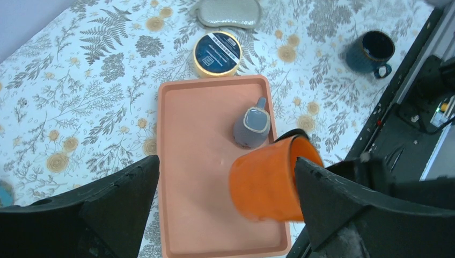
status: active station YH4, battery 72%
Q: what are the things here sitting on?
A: they're on a table covered with a white cloth with a floral and leaf pattern.
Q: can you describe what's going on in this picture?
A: a dark gripper is holding an orange cup-like object over a pinkish tray that has a small grey mug on it. around the tray on a floral tablecloth there's a round tub with a label, a pale greyish dish and a dark mug. some black equipment and cables show at the right side.
Q: which is deeper the salmon tray located at 198,161 or the small grey cup located at 251,126
A: salmon tray
Q: Measured side to side, is the small grey cup located at 251,126 larger than 100 millimeters? True or false?
A: False
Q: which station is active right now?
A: the active station is YH4.
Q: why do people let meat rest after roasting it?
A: resting lets the juices settle back into the meat so it stays moist when you cut it.
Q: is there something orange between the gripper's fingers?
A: yes, there is
